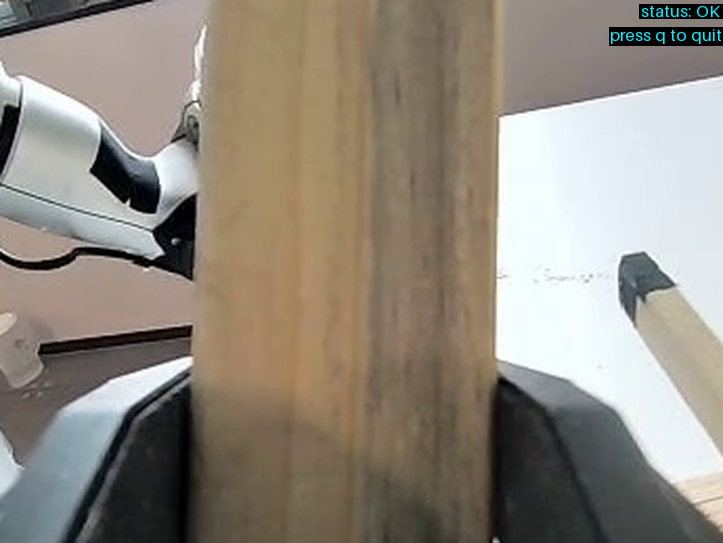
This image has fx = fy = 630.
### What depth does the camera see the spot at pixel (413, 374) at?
about 85 millimetres

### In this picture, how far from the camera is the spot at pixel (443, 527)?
about 81 millimetres

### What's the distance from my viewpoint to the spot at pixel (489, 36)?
about 97 millimetres

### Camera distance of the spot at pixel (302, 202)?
about 92 millimetres

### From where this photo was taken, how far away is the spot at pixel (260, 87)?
about 96 millimetres

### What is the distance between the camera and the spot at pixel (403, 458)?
about 83 millimetres

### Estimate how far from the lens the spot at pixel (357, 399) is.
about 85 millimetres

